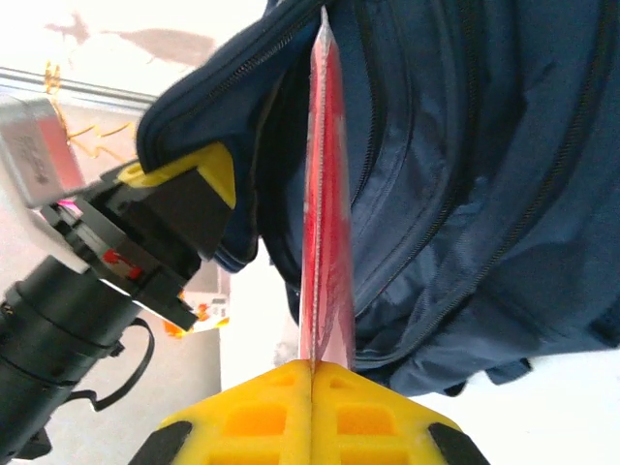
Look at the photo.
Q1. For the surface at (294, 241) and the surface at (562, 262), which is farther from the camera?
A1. the surface at (294, 241)

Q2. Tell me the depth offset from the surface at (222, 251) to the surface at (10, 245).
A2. 458 mm

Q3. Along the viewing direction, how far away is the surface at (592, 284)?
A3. 174 mm

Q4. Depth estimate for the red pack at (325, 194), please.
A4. 116 mm

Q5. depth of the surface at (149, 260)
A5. 182 mm

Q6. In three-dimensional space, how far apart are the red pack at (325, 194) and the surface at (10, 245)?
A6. 834 mm

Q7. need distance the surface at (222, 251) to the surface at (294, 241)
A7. 60 mm

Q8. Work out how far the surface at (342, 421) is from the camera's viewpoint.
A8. 70 mm

